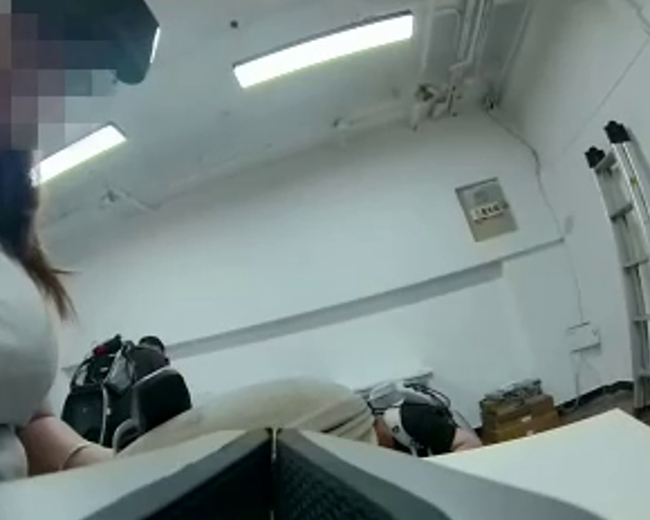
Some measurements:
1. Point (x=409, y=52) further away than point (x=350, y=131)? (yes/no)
no
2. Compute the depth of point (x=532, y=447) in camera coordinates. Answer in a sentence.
I'd estimate 0.6 meters.
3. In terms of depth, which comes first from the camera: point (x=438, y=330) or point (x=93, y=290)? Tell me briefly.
Going with point (x=438, y=330).
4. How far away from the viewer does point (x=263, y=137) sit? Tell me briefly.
3.1 meters.
